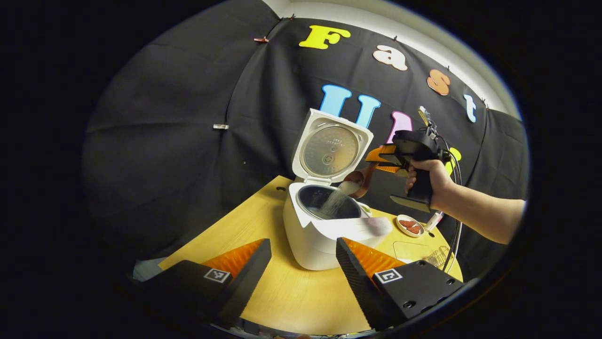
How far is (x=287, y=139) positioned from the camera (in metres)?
0.835

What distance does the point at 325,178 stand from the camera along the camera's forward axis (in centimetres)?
52.3

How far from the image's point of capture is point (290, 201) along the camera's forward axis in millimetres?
405

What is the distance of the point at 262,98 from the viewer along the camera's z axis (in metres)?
0.771

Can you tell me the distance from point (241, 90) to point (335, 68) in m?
0.566

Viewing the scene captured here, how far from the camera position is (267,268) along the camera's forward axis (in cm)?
29.5

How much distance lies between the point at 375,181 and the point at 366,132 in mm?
480

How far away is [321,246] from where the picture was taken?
0.812 feet

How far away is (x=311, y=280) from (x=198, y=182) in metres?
0.814

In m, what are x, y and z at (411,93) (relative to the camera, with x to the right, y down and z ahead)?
(0.660, -0.537, 0.592)

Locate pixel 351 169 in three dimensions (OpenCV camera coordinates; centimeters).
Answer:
(18.1, -1.4, 52.1)

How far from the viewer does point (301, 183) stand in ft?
1.609

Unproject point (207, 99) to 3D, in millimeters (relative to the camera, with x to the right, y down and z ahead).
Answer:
(-473, -419, 560)

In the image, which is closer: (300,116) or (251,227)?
(251,227)

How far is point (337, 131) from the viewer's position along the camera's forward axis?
428 millimetres

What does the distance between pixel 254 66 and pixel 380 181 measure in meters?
1.112

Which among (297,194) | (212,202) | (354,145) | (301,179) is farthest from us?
(212,202)

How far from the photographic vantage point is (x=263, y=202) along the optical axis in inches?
22.78

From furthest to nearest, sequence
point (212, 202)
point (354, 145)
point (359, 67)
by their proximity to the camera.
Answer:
1. point (212, 202)
2. point (359, 67)
3. point (354, 145)

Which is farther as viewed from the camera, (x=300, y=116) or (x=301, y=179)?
(x=300, y=116)

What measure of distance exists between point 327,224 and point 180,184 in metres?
0.773

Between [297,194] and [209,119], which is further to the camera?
[209,119]

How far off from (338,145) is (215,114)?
67.7 centimetres
